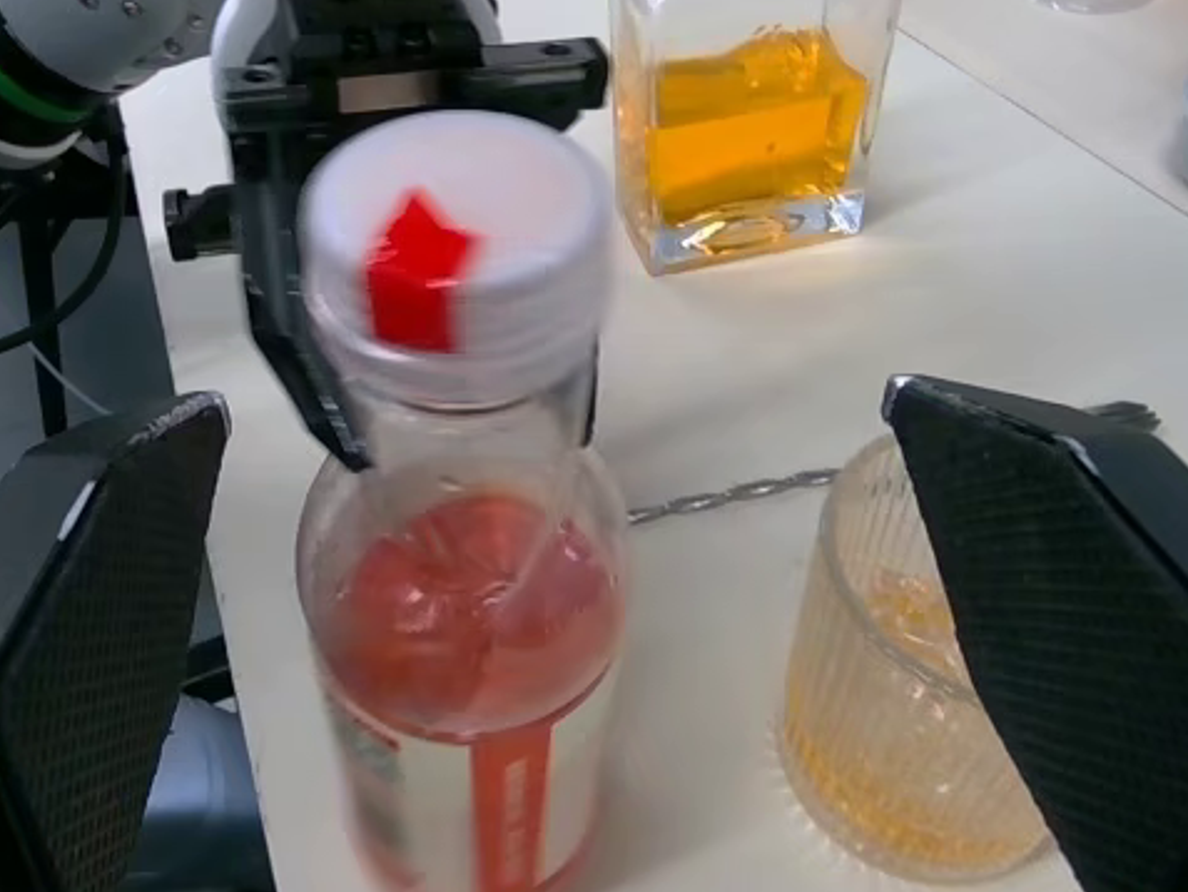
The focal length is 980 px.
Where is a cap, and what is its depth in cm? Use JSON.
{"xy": [452, 227], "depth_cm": 10.7}
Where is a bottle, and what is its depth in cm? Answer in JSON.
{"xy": [462, 604], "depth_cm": 15.9}
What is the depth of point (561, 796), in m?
0.193
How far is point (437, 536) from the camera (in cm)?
15.4
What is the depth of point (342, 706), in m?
0.174
